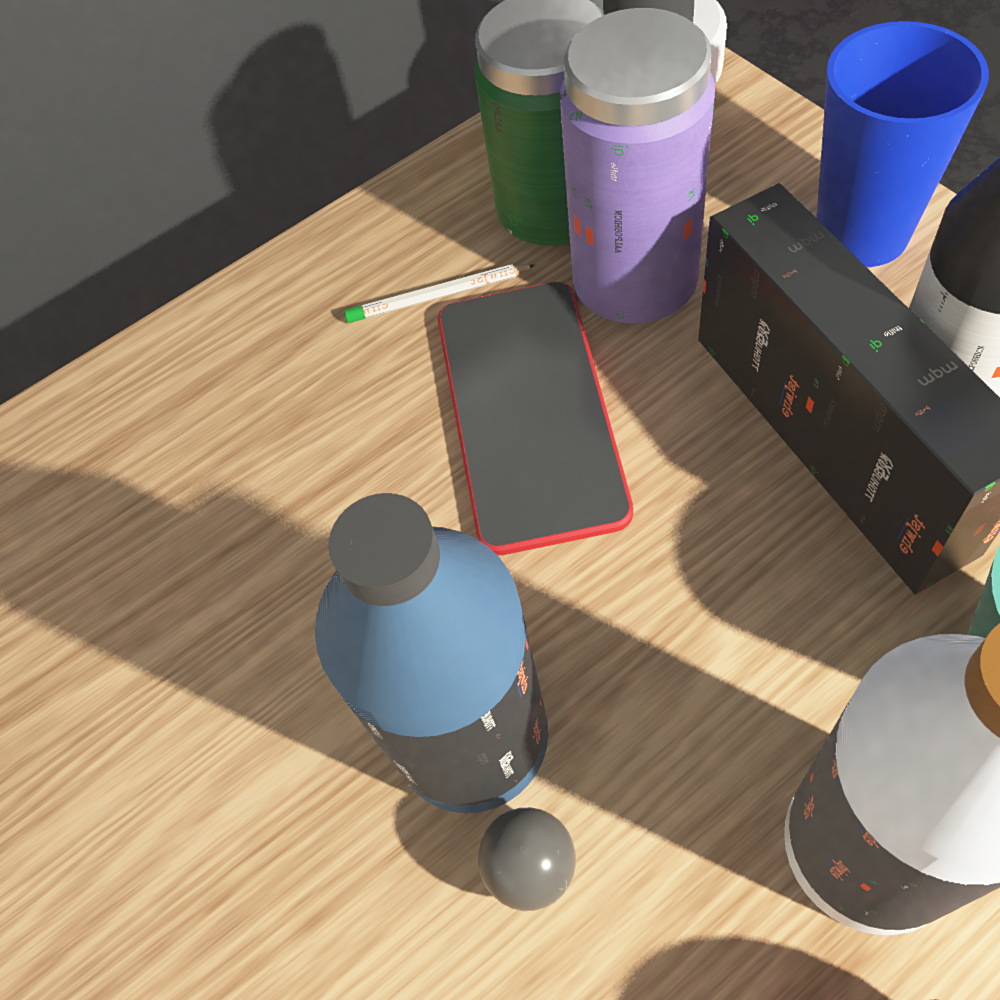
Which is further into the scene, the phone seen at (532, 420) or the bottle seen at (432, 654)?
The phone.
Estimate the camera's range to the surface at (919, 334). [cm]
41.4 centimeters.
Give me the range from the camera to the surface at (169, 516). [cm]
52.0 centimeters.
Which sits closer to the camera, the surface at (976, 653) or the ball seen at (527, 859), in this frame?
The surface at (976, 653).
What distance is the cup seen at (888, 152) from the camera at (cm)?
47.2 centimeters.
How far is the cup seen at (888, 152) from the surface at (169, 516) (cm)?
39.6 centimeters.
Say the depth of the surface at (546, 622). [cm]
46.7 centimeters.
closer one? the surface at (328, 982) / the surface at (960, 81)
The surface at (328, 982).
